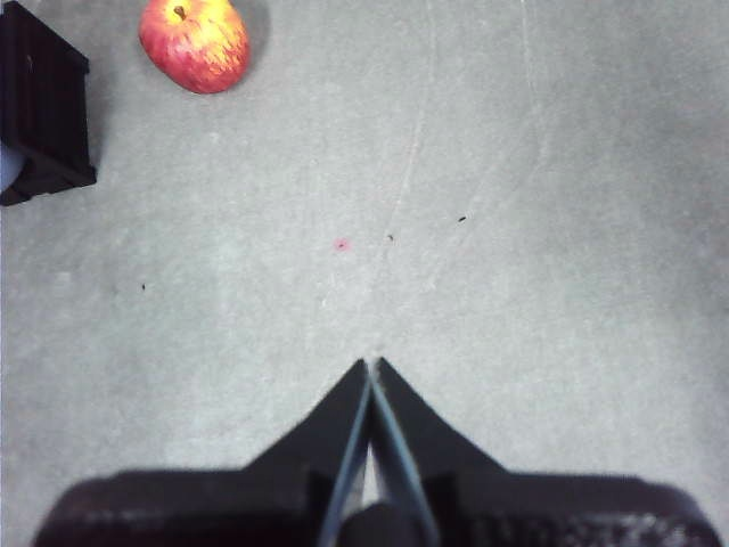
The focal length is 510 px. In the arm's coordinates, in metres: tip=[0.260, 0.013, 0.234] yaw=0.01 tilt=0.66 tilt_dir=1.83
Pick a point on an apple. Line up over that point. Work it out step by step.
Apple: at (196, 42)
Going straight down, the gripper lands at: (430, 396)
Error right in the image ~ -0.154 m
Error up in the image ~ 0.235 m
Image right, in the arm's axes = (cos(yaw), sin(yaw)) = (cos(0.01), sin(0.01)) = (1.000, 0.010)
Image up, in the arm's axes = (-sin(yaw), cos(yaw)) = (-0.010, 1.000)
Move = error right * image right + error up * image up = -0.154 * (1.000, 0.010) + 0.235 * (-0.010, 1.000) = (-0.156, 0.233) m
New position = tip + move = (0.260, 0.013) + (-0.156, 0.233) = (0.104, 0.246) m
Distance to move = sqrt((-0.156)**2 + 0.233**2) = 0.280 m
Lined up before the move (within 0.02 m)? 0.280 >= 0.02, so no
